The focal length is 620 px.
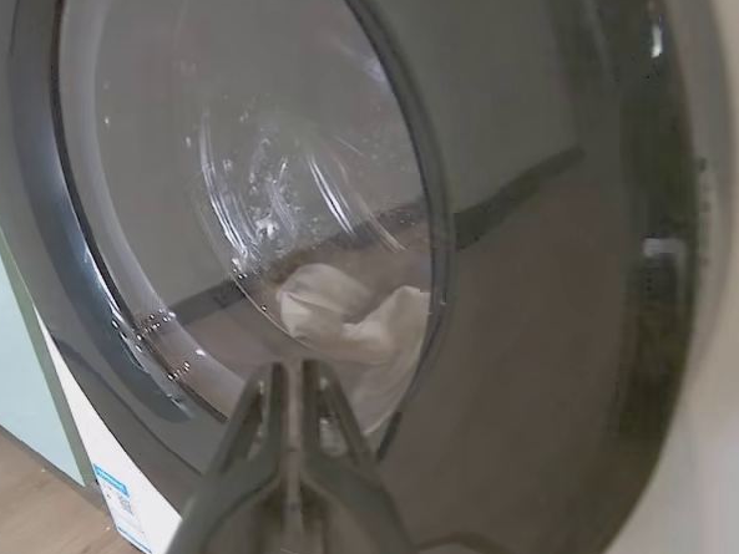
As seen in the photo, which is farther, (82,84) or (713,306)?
(82,84)

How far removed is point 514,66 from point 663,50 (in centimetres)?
3.8

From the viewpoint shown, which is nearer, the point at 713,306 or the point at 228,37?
the point at 713,306

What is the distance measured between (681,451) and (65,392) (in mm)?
519

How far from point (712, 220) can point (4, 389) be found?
27.73 inches

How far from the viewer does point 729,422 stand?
22.9 centimetres

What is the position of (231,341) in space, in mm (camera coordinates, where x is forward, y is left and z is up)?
(417, 96, -45)

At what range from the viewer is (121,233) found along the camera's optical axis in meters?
0.417

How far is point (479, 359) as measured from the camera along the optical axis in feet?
0.753

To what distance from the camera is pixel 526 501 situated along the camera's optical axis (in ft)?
0.777

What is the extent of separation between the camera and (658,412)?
19.6 centimetres

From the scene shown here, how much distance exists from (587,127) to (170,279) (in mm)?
319

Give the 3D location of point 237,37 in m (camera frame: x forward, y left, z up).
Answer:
(0.293, 0.064, 0.115)

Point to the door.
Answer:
[252,164]

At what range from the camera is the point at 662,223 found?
179 millimetres

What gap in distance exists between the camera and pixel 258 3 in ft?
0.903

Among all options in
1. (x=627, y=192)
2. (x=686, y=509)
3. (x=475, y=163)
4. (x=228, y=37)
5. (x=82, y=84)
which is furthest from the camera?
(x=82, y=84)

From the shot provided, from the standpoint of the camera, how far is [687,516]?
25.4 centimetres
